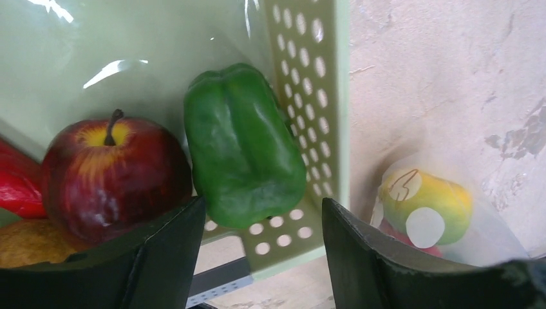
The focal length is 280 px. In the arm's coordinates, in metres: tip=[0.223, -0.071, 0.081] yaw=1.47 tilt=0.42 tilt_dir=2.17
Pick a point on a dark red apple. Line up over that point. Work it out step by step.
Dark red apple: at (112, 174)
Going straight down, the gripper lands at: (261, 197)
Offset right in the picture ≈ -0.068 m
Offset up in the picture ≈ 0.024 m
Picture right, in the arm's axes = (cos(yaw), sin(yaw)) = (cos(1.47), sin(1.47)) = (0.101, 0.995)
Picture up, in the arm's axes = (-sin(yaw), cos(yaw)) = (-0.995, 0.101)
Move = offset right × picture right + offset up × picture up = -0.068 × (0.101, 0.995) + 0.024 × (-0.995, 0.101) = (-0.031, -0.065) m
New position = tip + move = (0.223, -0.071) + (-0.031, -0.065) = (0.192, -0.136) m
Length of the move = √((-0.031)² + (-0.065)²) = 0.072 m
Already lined up (within 0.02 m)? 0.072 ≥ 0.02, so no
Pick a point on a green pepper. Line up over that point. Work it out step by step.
Green pepper: at (241, 155)
Going straight down, the gripper lands at: (261, 197)
Offset right in the picture ≈ -0.007 m
Offset up in the picture ≈ 0.022 m
Picture right, in the arm's axes = (cos(yaw), sin(yaw)) = (cos(1.47), sin(1.47)) = (0.101, 0.995)
Picture up, in the arm's axes = (-sin(yaw), cos(yaw)) = (-0.995, 0.101)
Move = offset right × picture right + offset up × picture up = -0.007 × (0.101, 0.995) + 0.022 × (-0.995, 0.101) = (-0.023, -0.005) m
New position = tip + move = (0.223, -0.071) + (-0.023, -0.005) = (0.200, -0.076) m
Length of the move = √((-0.023)² + (-0.005)²) = 0.024 m
Already lined up (within 0.02 m)? 0.024 ≥ 0.02, so no
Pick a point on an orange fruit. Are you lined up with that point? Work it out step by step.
Orange fruit: at (28, 241)
Going straight down, the gripper lands at: (261, 197)
Offset right in the picture ≈ -0.120 m
Offset up in the picture ≈ -0.014 m
Picture right, in the arm's axes = (cos(yaw), sin(yaw)) = (cos(1.47), sin(1.47)) = (0.101, 0.995)
Picture up, in the arm's axes = (-sin(yaw), cos(yaw)) = (-0.995, 0.101)
Move = offset right × picture right + offset up × picture up = -0.120 × (0.101, 0.995) + (-0.014) × (-0.995, 0.101) = (0.002, -0.121) m
New position = tip + move = (0.223, -0.071) + (0.002, -0.121) = (0.225, -0.192) m
Length of the move = √(0.002² + (-0.121)²) = 0.121 m
Lined up (within 0.02 m)? 0.121 ≥ 0.02, so no
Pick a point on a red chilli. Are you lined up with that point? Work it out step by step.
Red chilli: at (15, 187)
Going straight down, the gripper lands at: (261, 197)
Offset right in the picture ≈ -0.126 m
Offset up in the picture ≈ 0.005 m
Picture right, in the arm's axes = (cos(yaw), sin(yaw)) = (cos(1.47), sin(1.47)) = (0.101, 0.995)
Picture up, in the arm's axes = (-sin(yaw), cos(yaw)) = (-0.995, 0.101)
Move = offset right × picture right + offset up × picture up = -0.126 × (0.101, 0.995) + 0.005 × (-0.995, 0.101) = (-0.018, -0.125) m
New position = tip + move = (0.223, -0.071) + (-0.018, -0.125) = (0.205, -0.196) m
Length of the move = √((-0.018)² + (-0.125)²) = 0.126 m
Lined up (within 0.02 m)? 0.126 ≥ 0.02, so no
